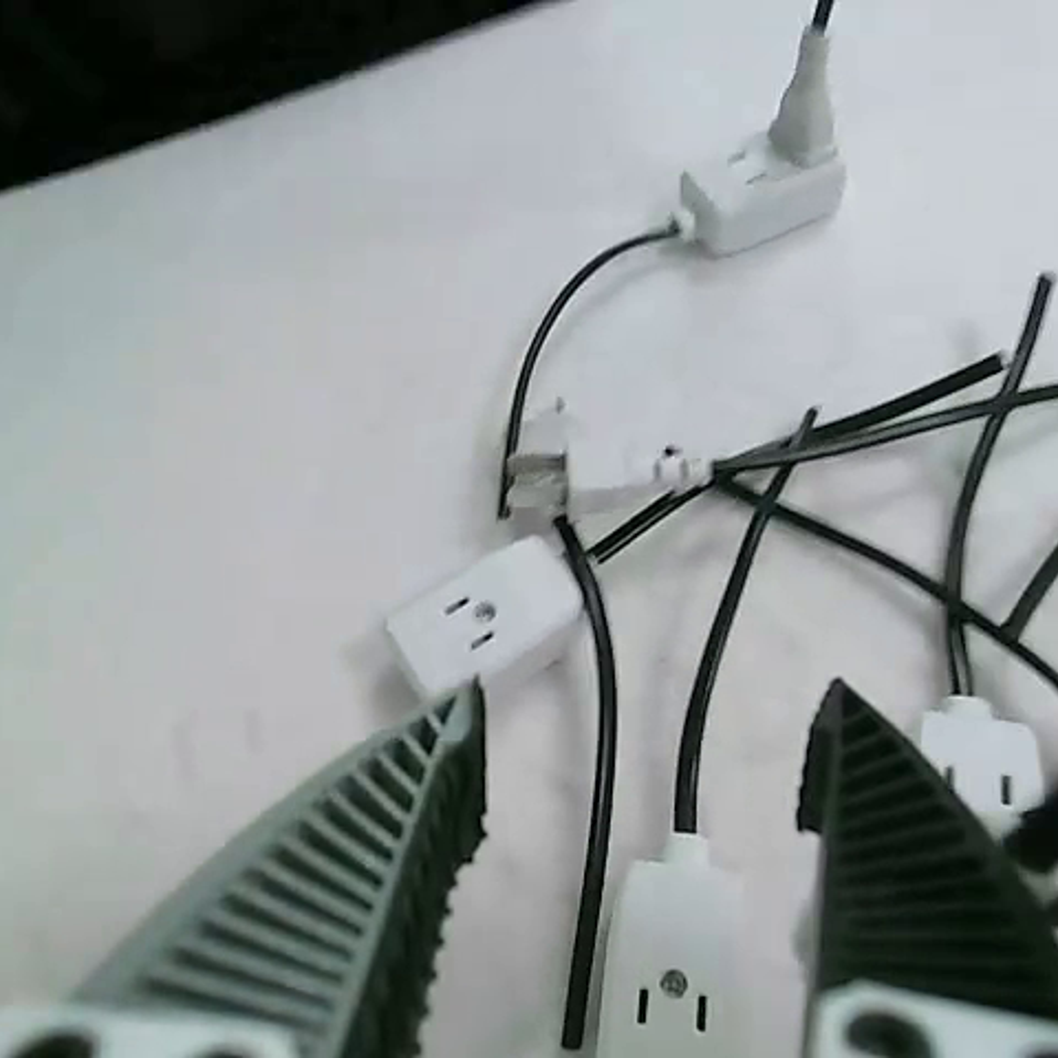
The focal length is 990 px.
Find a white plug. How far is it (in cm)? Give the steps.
Pixel: (501, 618)
Opposite edges: (409, 675), (571, 578)
Span in pixels = sqrt((571 - 409)^2 + (675 - 578)^2) = 189 px
True span ≈ 4.7 cm
Depth = focal length * true span / span in pixels = 990 * 4.7 / 189 = 24.6 cm
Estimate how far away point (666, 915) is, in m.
0.210
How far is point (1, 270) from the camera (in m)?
0.368
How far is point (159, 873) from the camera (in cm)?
24.8
